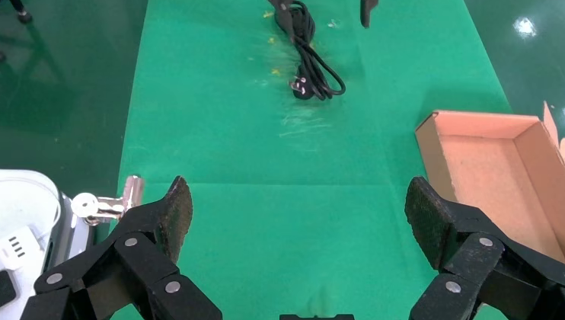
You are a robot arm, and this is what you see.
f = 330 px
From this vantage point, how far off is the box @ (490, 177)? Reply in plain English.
It's roughly 48.4 centimeters from the lens.
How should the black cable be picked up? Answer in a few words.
Grip the whole bundle gently
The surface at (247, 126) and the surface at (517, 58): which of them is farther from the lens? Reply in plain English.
The surface at (517, 58) lies farther out.
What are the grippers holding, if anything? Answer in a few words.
Nothing, they're empty
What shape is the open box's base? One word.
Rectangular
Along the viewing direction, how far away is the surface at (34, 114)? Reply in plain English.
That's 114.6 centimeters.
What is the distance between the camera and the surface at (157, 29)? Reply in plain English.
I'd say 47.6 centimeters.
